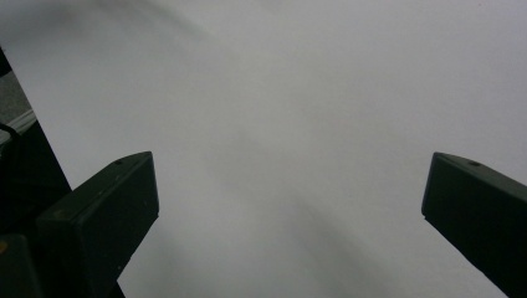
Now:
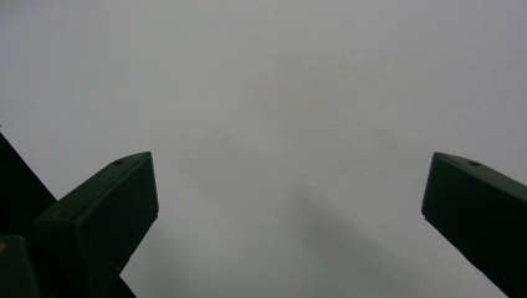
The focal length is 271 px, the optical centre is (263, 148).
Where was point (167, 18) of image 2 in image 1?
[259, 89]
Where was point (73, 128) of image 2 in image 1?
hidden
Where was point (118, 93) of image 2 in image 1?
[202, 176]
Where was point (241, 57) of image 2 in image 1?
[343, 156]
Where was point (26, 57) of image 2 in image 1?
[110, 112]
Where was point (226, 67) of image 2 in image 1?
[326, 166]
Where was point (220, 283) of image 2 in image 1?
out of view
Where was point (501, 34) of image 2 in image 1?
out of view
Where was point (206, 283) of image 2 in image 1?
out of view
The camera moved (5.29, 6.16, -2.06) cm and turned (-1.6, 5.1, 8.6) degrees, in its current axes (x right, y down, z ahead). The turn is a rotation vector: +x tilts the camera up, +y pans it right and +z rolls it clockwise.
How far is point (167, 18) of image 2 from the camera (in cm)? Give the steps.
In image 1: (259, 89)
Lens distortion: small
Corrected for the turn = (259, 89) rotated by (1.6, -5.1, -8.6) degrees = (225, 84)
Disparity in y = 84 − 18 = 66 px
Pixels from centre = 84 − 148 = -64 px
Depth = (focal length × move down − pixels from centre × move ahead) ÷ disparity = (271 × 6.16 − (-64) × (-2.06)) ÷ 66 = (1669.36 − 131.84) ÷ 66 = 1537.52 ÷ 66 = 23.3 cm
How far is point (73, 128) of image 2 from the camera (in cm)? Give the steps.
In image 1: hidden, so can't triangulate
Depth ≈ 19.1 cm
